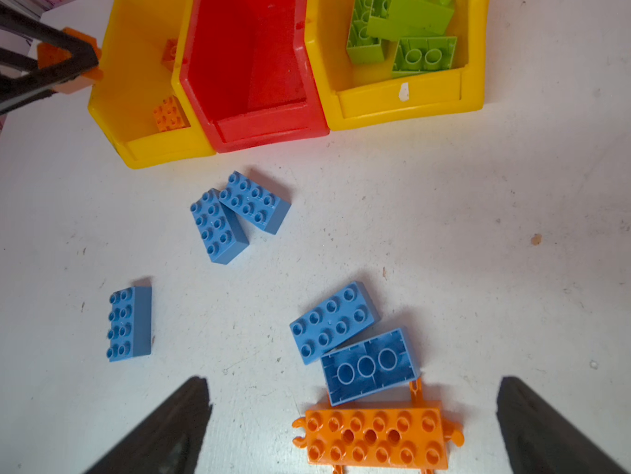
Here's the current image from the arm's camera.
Input: Test item: indicate whether the pronged orange lego at (377, 437) is located left or right of the gripper.
Output: Right
Input: For alignment with the blue brick at (374, 365), would you move the gripper left or right?
Output: Right
Input: How far does the camera sit from the blue brick at (374, 365)?
Output: 216 millimetres
